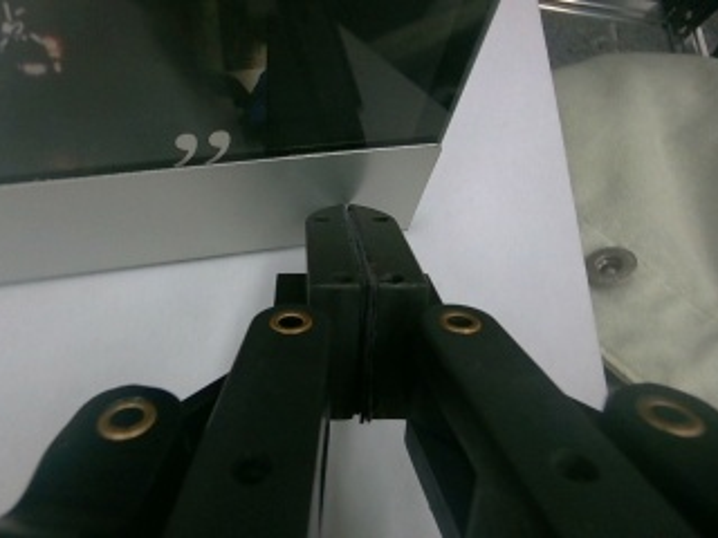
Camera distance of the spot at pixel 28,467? Approximately 87 mm.
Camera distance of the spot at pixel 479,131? Approximately 135 mm.
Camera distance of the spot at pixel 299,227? Approximately 102 mm.
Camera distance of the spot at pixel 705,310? Approximately 180 mm.
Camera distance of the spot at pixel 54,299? Approximately 98 mm.
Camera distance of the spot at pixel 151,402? Approximately 58 mm.
